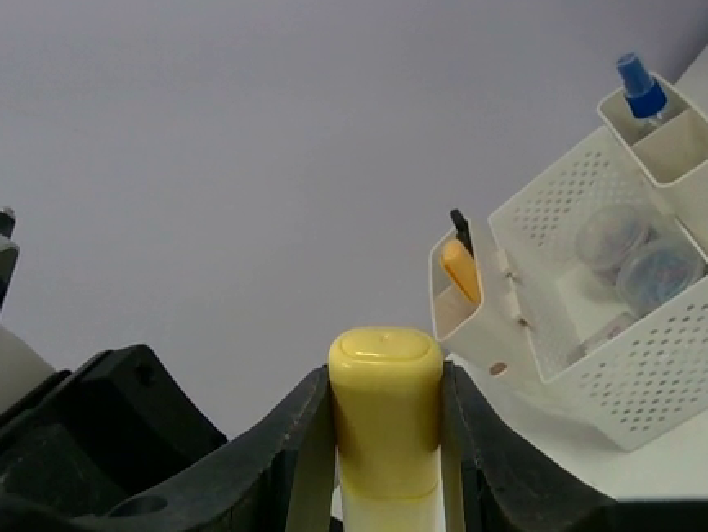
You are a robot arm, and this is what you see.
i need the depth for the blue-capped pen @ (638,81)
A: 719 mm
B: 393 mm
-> B
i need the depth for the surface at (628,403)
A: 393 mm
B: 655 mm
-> A
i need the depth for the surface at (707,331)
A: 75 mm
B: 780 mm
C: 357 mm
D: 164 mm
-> C
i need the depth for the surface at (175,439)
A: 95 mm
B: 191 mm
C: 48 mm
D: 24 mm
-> B
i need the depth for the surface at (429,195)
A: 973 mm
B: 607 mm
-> B
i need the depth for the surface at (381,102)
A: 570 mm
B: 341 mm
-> A
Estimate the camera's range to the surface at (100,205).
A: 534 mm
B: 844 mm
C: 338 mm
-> A
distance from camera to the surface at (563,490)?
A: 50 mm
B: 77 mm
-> B
